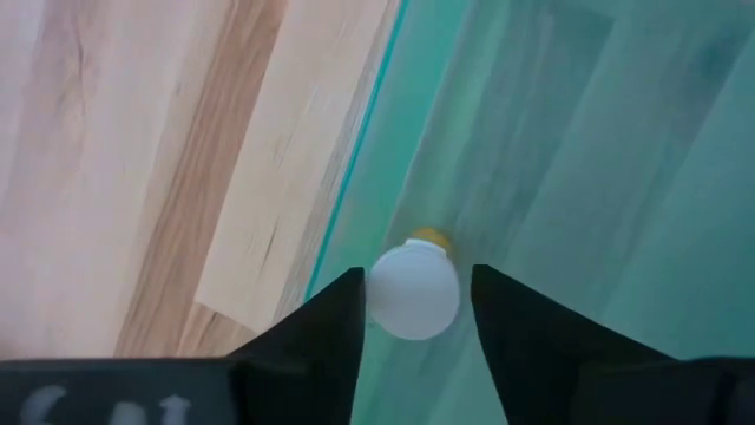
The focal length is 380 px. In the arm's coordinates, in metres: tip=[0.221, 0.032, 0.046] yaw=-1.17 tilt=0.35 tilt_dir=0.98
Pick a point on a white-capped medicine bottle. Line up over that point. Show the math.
White-capped medicine bottle: pixel (412, 287)
Going straight down, the gripper lands at: (417, 280)
Offset right in the picture ≈ -0.001 m
Offset up in the picture ≈ -0.002 m
Picture right, in the arm's axes = (cos(yaw), sin(yaw)) = (cos(-1.17), sin(-1.17)) = (0.390, -0.921)
Picture up, in the arm's axes = (-sin(yaw), cos(yaw)) = (0.921, 0.390)
Move = offset right × picture right + offset up × picture up = -0.001 × (0.390, -0.921) + (-0.002) × (0.921, 0.390) = (-0.002, 0.000) m
Goal = tip + move = (0.221, 0.032) + (-0.002, 0.000) = (0.219, 0.032) m
Length of the move = √((-0.002)² + 0.000²) = 0.002 m
Lined up before the move (within 0.02 m)? 0.002 < 0.02, so yes
